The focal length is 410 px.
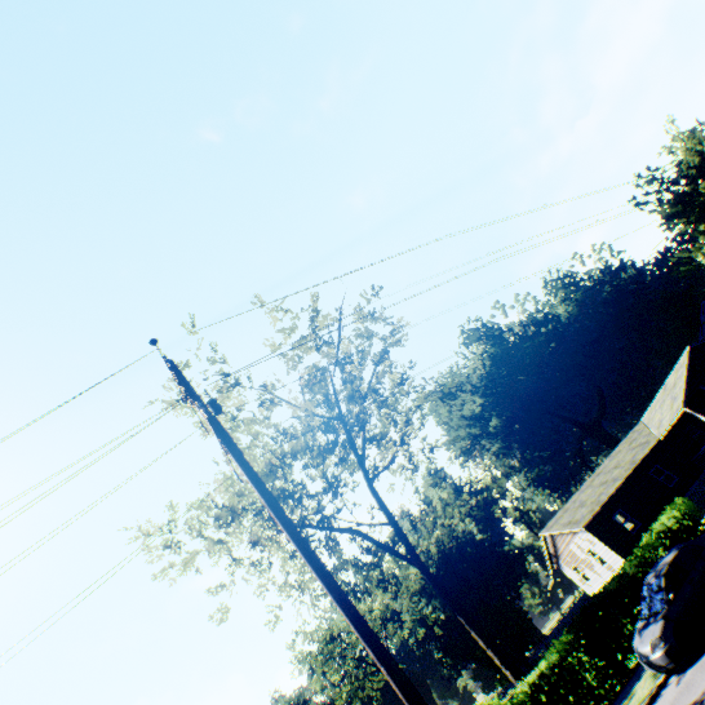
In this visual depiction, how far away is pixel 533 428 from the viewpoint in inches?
2300

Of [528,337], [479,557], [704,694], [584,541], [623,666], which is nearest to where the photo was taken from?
[704,694]

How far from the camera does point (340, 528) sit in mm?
23488

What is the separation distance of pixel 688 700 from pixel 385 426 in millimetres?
18443

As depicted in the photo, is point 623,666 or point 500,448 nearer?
point 623,666

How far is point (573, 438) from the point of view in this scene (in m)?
68.0

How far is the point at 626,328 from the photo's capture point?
2441 inches

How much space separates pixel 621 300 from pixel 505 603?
44687mm

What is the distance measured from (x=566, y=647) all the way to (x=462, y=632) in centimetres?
4859

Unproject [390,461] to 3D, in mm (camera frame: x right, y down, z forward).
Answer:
(2308, 6689, 24805)

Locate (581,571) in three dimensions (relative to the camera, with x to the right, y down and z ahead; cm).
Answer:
(1921, 1848, 3449)

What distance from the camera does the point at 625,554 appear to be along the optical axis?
94.4ft

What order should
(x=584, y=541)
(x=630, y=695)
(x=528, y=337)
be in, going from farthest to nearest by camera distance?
(x=528, y=337) > (x=584, y=541) > (x=630, y=695)

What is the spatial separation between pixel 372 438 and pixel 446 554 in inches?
1438

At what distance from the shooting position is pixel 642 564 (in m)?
16.8

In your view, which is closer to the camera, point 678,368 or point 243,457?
point 243,457

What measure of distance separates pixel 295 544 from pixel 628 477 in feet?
114

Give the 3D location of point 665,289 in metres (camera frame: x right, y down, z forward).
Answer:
(53.03, -10.29, 71.96)

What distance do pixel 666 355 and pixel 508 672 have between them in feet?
262

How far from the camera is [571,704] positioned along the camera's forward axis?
47.1 ft

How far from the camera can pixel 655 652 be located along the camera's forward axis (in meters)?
11.7

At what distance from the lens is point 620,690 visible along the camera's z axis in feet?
48.6
